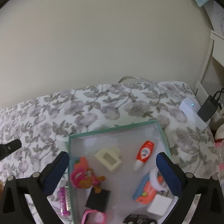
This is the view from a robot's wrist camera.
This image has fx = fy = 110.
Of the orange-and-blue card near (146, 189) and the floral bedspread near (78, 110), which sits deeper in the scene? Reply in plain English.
That's the floral bedspread.
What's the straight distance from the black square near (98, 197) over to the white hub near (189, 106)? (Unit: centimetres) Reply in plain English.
34.3 cm
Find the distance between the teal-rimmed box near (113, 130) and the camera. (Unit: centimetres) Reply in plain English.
25.9 cm or so.
